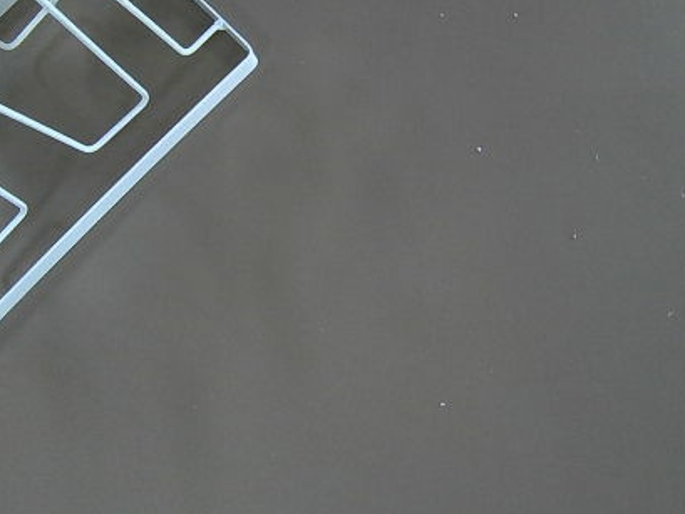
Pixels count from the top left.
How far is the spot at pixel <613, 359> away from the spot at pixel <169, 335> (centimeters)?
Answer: 22.5cm
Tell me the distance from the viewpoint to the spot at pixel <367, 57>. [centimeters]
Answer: 41.7cm
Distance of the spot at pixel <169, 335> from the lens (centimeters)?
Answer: 40.7cm
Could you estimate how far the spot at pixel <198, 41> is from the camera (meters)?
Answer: 0.423m
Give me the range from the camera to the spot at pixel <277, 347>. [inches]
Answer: 15.8in
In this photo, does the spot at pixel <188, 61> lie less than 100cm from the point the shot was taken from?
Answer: yes
